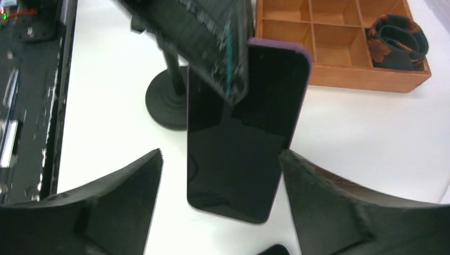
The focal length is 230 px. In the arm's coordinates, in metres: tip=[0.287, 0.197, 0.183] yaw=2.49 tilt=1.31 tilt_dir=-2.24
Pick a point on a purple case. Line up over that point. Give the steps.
Purple case: pixel (241, 133)
Spot straight below the gripper: (220, 161)
Gap right in the image ≈ 0.013 m
Gap up in the image ≈ 0.014 m
Image right, in the arm's axes = (cos(yaw), sin(yaw)) = (cos(2.49), sin(2.49)) = (-0.795, 0.606)
Image up, in the arm's axes = (-sin(yaw), cos(yaw)) = (-0.606, -0.795)
Move = gap right * image right + gap up * image up = 0.013 * (-0.795, 0.606) + 0.014 * (-0.606, -0.795) = (-0.019, -0.003) m
Target = tip + move = (0.287, 0.197) + (-0.019, -0.003) = (0.268, 0.194) m
Length of the move = sqrt((-0.019)^2 + (-0.003)^2) = 0.019 m
Lined up to begin with (within 0.02 m)? 0.019 < 0.02, so yes
